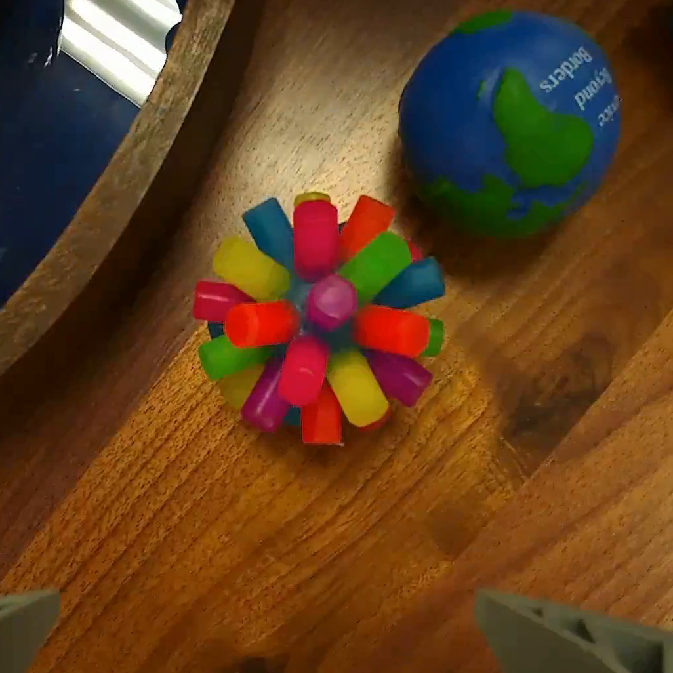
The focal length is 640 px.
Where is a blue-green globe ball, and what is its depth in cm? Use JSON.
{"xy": [506, 107], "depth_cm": 15.4}
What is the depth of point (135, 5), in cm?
20.9
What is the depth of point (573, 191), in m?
0.167
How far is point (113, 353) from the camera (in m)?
0.233
